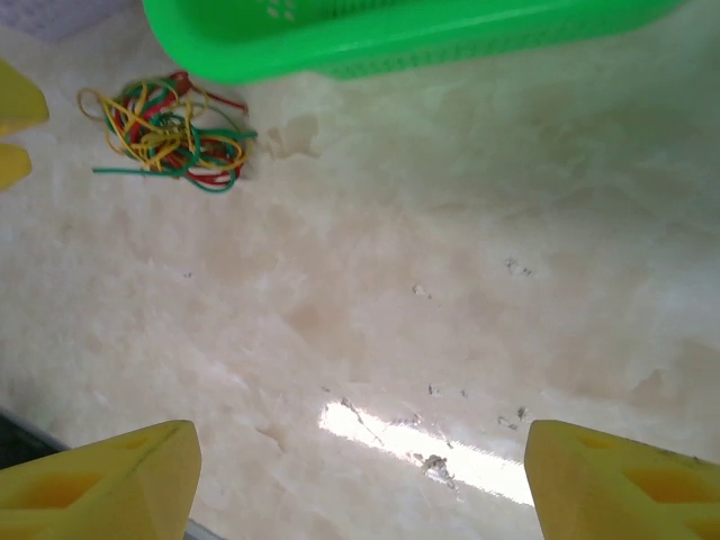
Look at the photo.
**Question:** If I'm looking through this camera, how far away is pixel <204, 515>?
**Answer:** 31.3 centimeters.

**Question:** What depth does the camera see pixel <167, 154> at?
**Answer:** 26.4 centimeters.

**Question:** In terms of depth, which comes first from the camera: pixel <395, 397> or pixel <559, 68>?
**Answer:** Pixel <559, 68>.

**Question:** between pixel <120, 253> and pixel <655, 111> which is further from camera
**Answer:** Pixel <120, 253>.

